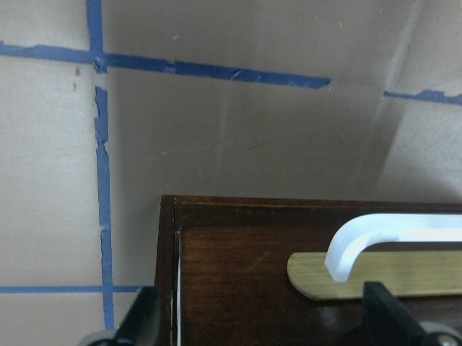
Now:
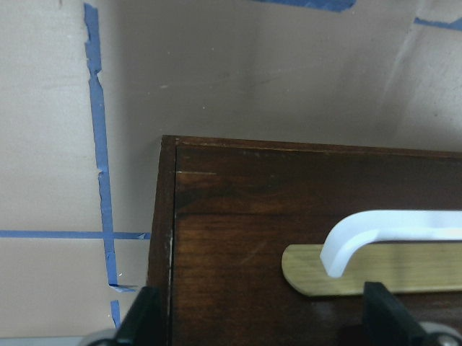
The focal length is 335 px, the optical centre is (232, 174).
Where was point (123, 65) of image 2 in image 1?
[128, 136]
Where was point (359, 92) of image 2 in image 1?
[340, 154]
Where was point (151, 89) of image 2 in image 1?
[153, 156]
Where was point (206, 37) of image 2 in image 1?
[201, 111]
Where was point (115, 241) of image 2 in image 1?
[114, 294]
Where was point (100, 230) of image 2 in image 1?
[100, 284]
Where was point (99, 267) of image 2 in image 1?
[97, 321]
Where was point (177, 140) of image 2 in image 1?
[175, 199]
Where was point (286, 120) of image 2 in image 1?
[275, 179]
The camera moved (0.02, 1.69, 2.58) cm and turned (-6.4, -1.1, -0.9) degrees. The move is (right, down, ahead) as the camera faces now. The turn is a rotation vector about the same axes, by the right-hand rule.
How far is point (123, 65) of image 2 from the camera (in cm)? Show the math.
In image 1: (128, 136)
Lens distortion: small
With the camera's turn undone = (128, 136) rotated by (6.4, 1.1, 0.9) degrees = (134, 96)
Parallax in y = 96 − 65 = 31 px
Pixels from centre = 96 − 174 = -78 px
Depth = (focal length × move down − pixels from centre × move ahead) / parallax = (335 × 1.69 − (-78) × 2.58) / 31 = (566.15 − (-201.24)) / 31 = 767.39 / 31 = 24.8 cm
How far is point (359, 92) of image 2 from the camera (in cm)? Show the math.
In image 1: (340, 154)
Lens distortion: small
With the camera's turn undone = (340, 154) rotated by (6.4, 1.1, 0.9) degrees = (349, 118)
Parallax in y = 118 − 92 = 26 px
Pixels from centre = 118 − 174 = -56 px
Depth = (focal length × move down − pixels from centre × move ahead) / parallax = (335 × 1.69 − (-56) × 2.58) / 26 = (566.15 − (-144.48)) / 26 = 710.63 / 26 = 27.3 cm
